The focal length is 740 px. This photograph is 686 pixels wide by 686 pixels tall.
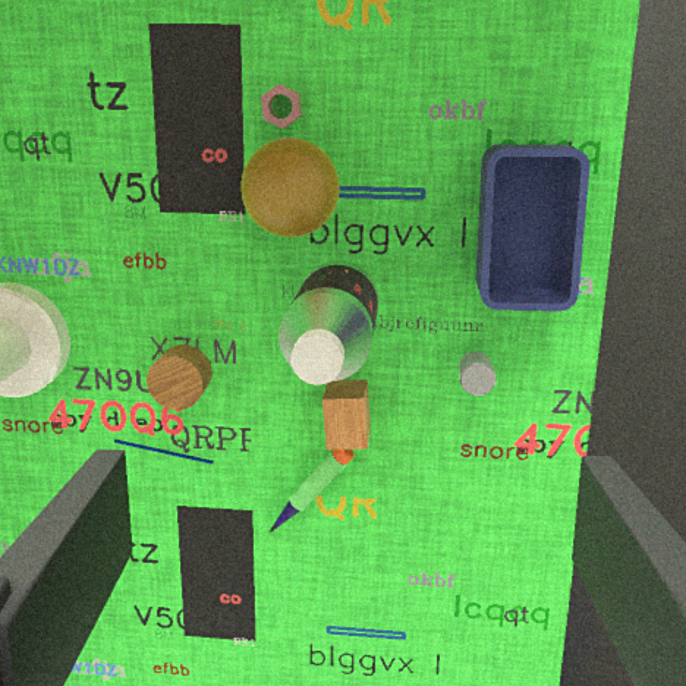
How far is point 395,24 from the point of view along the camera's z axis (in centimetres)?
49.3

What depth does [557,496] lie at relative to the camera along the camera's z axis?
59.2cm

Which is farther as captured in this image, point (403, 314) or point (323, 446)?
point (323, 446)

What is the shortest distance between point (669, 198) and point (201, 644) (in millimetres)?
1183

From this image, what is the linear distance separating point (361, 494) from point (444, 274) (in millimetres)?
194

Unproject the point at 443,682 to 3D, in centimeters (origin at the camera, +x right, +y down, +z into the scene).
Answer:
(8.8, 29.6, 66.0)

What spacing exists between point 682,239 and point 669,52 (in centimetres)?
34.9

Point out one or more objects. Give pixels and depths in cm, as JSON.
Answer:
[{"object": "bottle", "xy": [330, 323], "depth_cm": 44.4}, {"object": "block", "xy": [346, 414], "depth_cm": 54.7}, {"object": "marker", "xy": [314, 484], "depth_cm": 59.3}, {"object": "nut", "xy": [268, 106], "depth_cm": 50.6}, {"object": "tray", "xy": [531, 226], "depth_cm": 52.4}, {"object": "cylinder", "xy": [477, 374], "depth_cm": 53.8}]

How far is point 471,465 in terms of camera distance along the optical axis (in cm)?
59.1

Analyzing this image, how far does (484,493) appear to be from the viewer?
59.8cm

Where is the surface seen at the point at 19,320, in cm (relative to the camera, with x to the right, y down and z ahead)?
(-24.7, -1.7, 56.7)

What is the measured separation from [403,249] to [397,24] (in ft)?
0.51

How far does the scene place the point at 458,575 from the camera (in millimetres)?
624

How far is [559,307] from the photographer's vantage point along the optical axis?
1.639 feet

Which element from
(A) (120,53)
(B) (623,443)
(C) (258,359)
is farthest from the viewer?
(B) (623,443)

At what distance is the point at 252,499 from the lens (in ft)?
2.03

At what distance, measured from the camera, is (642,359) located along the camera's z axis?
1.52m
